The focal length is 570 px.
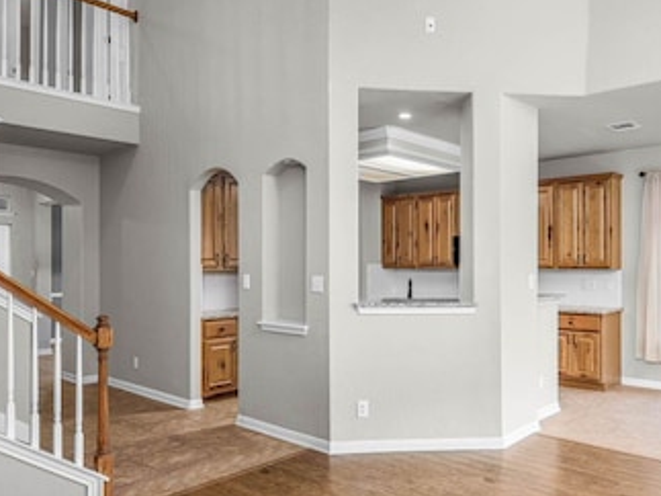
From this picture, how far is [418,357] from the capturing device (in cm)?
420

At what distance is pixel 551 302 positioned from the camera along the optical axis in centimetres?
496

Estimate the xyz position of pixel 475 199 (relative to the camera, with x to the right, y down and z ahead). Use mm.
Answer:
(1109, -361, 4212)

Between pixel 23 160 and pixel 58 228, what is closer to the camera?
pixel 23 160

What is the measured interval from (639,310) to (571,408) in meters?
1.59

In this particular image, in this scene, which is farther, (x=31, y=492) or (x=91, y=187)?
(x=91, y=187)

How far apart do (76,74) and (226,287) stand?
3.25m

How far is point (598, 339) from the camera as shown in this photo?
232 inches

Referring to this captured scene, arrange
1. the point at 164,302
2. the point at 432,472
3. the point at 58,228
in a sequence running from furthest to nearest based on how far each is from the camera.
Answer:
1. the point at 58,228
2. the point at 164,302
3. the point at 432,472

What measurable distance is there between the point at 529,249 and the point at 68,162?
5.06 metres

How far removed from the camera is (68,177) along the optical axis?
22.0 feet

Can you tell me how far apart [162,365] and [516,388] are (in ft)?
11.6

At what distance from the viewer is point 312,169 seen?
171 inches

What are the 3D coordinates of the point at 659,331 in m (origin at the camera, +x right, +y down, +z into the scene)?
(3.55, 0.89, 5.78)

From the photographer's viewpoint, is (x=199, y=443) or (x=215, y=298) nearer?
(x=199, y=443)

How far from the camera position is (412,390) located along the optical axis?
420 centimetres

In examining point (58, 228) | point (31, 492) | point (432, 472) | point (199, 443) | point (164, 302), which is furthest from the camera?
point (58, 228)

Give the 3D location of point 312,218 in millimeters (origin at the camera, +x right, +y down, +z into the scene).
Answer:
(-115, -222, 4367)

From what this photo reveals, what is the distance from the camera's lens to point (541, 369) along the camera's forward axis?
4.80 meters

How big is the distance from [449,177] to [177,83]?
148 inches

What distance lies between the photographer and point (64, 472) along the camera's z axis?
10.2 ft

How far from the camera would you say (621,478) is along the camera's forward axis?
3497 millimetres

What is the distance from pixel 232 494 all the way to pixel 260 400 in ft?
4.20
